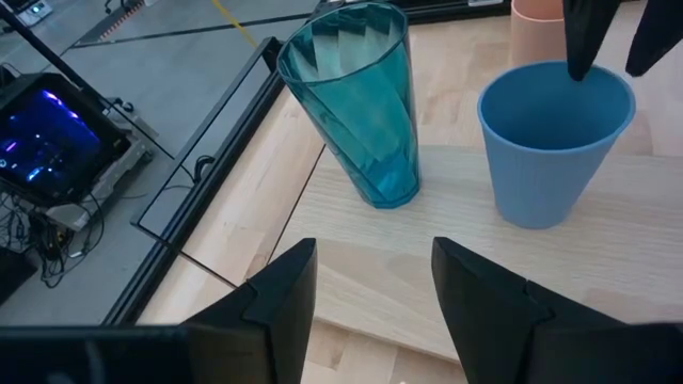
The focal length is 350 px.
Input: Measuring the orange cup's sideways offset from the gripper along the camera's left-to-right axis, is it positive or negative?
[A] negative
[B] positive
Output: B
Input: When the teal tumbler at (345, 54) is spotted before the orange cup during a straight side-to-side glance across the photo, toward which side, left or right, is the glance moving?
[A] left
[B] right
Output: B
